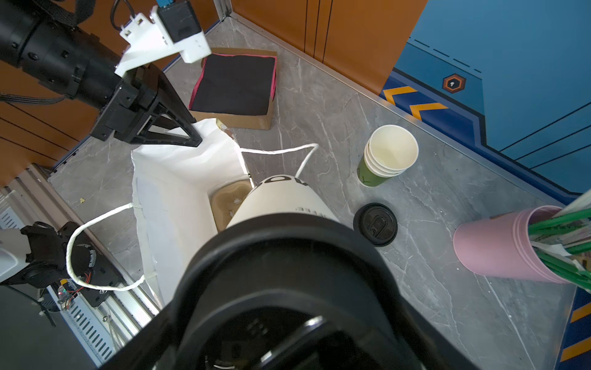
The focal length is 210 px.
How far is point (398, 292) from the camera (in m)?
0.074
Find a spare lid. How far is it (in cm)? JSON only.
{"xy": [375, 224], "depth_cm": 44.5}
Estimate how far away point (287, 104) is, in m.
0.592
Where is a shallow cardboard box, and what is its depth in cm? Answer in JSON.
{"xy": [236, 123], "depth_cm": 55.4}
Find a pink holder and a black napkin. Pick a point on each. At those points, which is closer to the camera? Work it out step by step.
Pink holder: at (492, 250), depth ~ 37.4 cm
Black napkin: at (235, 85), depth ~ 56.6 cm
Depths: 37.4 < 56.6
Closer to the camera: pink holder
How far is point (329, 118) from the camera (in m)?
0.575
